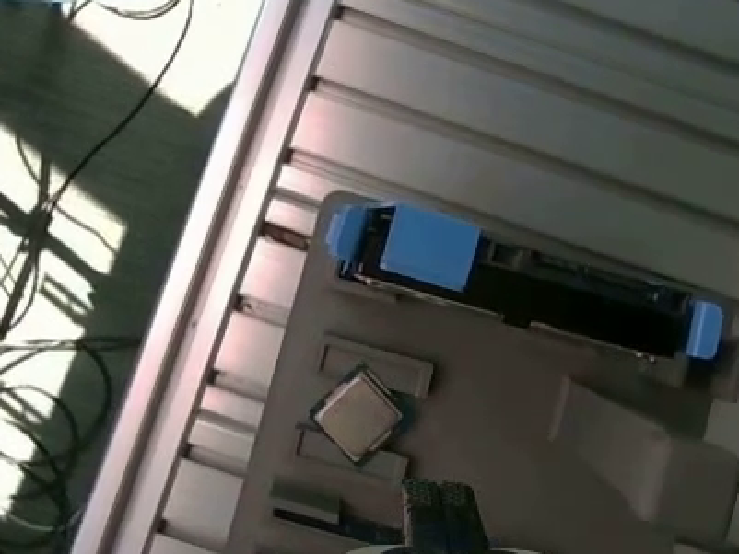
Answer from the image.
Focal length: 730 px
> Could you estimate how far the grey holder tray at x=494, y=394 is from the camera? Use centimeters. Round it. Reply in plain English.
From the lens, the grey holder tray at x=494, y=394 is about 37 centimeters away.
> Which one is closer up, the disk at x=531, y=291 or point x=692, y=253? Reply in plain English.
Looking at the disk at x=531, y=291 and point x=692, y=253, the camera sits closer to the disk at x=531, y=291.
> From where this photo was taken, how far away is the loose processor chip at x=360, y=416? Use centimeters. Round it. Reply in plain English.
The loose processor chip at x=360, y=416 is at a depth of 36 centimeters.
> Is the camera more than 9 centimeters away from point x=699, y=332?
Yep
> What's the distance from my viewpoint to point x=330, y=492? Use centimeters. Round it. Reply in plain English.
The camera sees point x=330, y=492 at a depth of 37 centimeters.
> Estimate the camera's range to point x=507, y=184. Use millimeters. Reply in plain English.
Point x=507, y=184 has a depth from the camera of 375 millimeters.
